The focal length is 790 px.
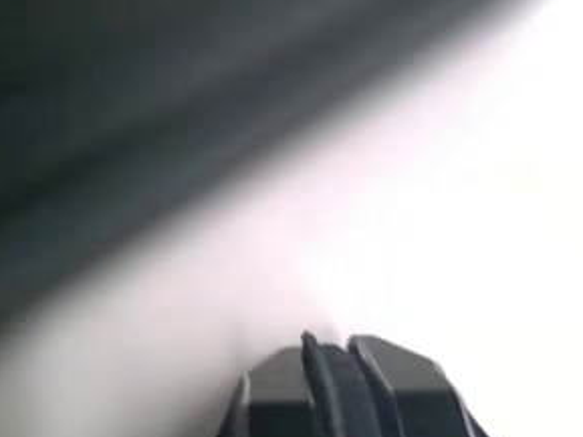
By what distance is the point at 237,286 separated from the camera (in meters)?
0.103

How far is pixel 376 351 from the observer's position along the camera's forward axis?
81 millimetres

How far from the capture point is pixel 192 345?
0.098m

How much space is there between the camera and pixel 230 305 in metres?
0.102

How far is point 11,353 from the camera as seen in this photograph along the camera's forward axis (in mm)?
91

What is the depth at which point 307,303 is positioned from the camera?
10.4cm

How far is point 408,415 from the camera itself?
0.071 metres
